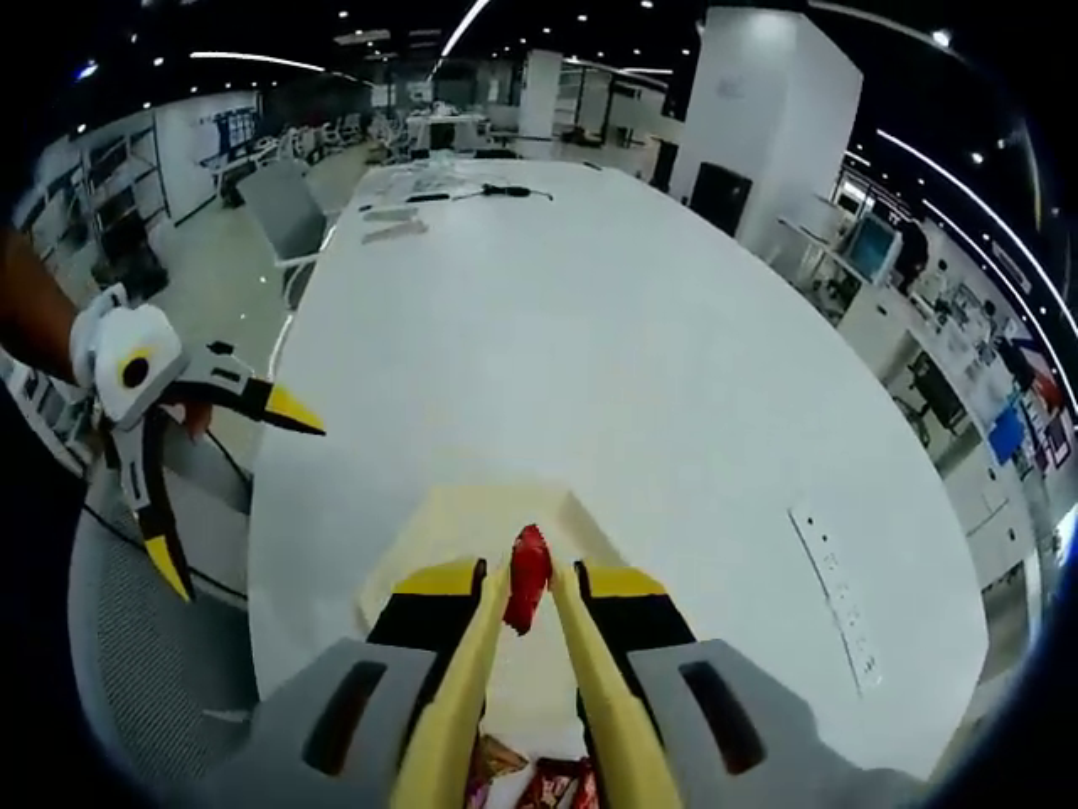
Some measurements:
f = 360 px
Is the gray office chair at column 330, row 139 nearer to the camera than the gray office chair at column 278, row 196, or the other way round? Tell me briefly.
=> the gray office chair at column 278, row 196
